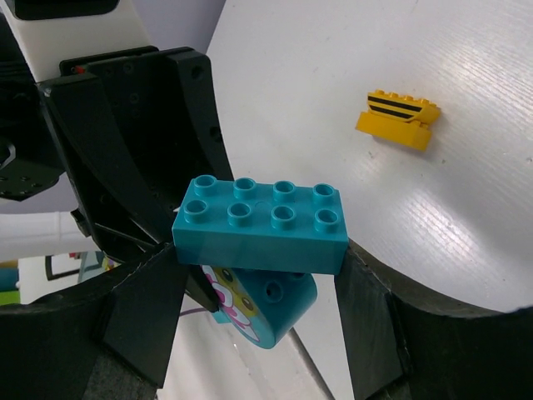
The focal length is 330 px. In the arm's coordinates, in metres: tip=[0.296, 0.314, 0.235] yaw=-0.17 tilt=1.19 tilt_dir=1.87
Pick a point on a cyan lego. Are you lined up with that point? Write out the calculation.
Cyan lego: pixel (246, 224)
Going straight down, the gripper lands at: (452, 235)
Offset right in the picture: about 0.019 m, after correcting for the viewing angle (in raw pixels, the point is left of the landing spot)
Offset up in the picture: about 0.006 m
Picture right, in the arm's axes = (cos(yaw), sin(yaw)) = (cos(-0.17), sin(-0.17)) = (0.986, -0.169)
Picture up, in the arm's axes = (-sin(yaw), cos(yaw)) = (0.169, 0.986)
Move = offset right * picture right + offset up * picture up = 0.019 * (0.986, -0.169) + 0.006 * (0.169, 0.986) = (0.020, 0.003) m
Goal = tip + move = (0.296, 0.314) + (0.020, 0.003) = (0.316, 0.317) m
Length of the move = sqrt(0.020^2 + 0.003^2) = 0.02022 m
Lined up (within 0.02 m)? 0.02022 >= 0.02, so no
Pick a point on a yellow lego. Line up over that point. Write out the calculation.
Yellow lego: pixel (396, 118)
Going straight down, the gripper lands at: (452, 235)
Offset right in the picture: about -0.030 m
Offset up in the picture: about 0.108 m
Picture right, in the arm's axes = (cos(yaw), sin(yaw)) = (cos(-0.17), sin(-0.17)) = (0.986, -0.169)
Picture up, in the arm's axes = (-sin(yaw), cos(yaw)) = (0.169, 0.986)
Move = offset right * picture right + offset up * picture up = -0.030 * (0.986, -0.169) + 0.108 * (0.169, 0.986) = (-0.011, 0.112) m
Goal = tip + move = (0.296, 0.314) + (-0.011, 0.112) = (0.285, 0.426) m
Length of the move = sqrt((-0.011)^2 + 0.112^2) = 0.113 m
Lined up already (within 0.02 m)? 0.113 >= 0.02, so no
